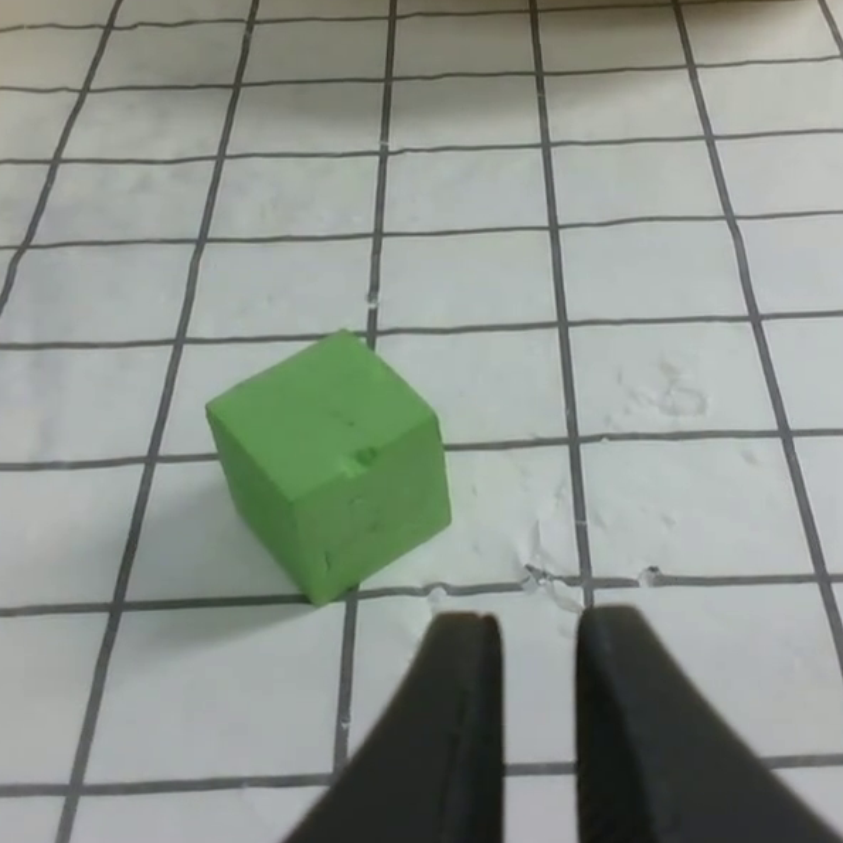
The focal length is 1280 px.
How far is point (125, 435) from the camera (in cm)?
29.9
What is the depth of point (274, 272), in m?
0.34
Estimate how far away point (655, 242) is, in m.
0.34
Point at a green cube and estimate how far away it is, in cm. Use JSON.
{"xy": [325, 430], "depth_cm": 24.8}
